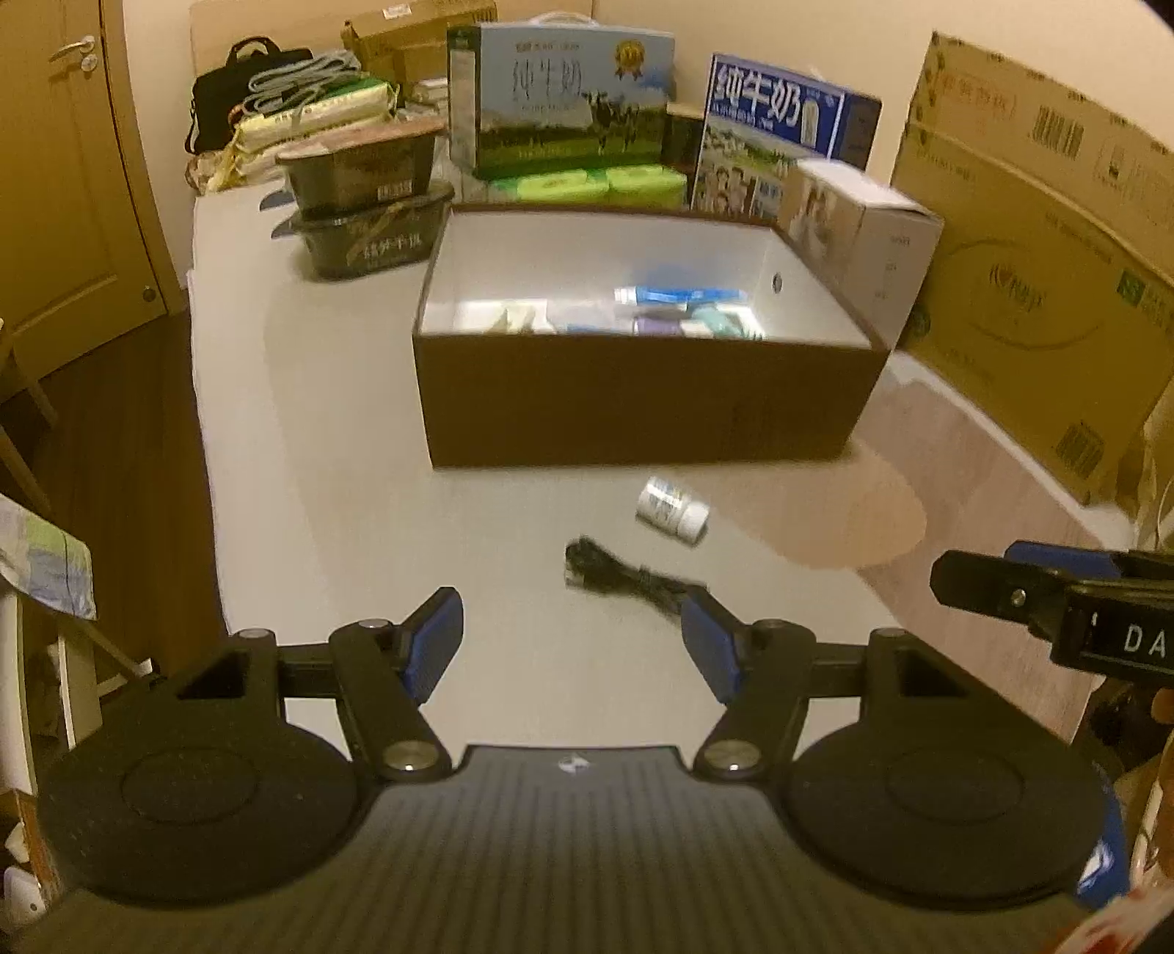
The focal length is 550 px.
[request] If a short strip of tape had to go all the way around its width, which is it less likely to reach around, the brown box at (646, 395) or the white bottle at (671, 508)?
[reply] The brown box
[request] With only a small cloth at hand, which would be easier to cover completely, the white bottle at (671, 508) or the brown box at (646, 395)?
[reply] The white bottle
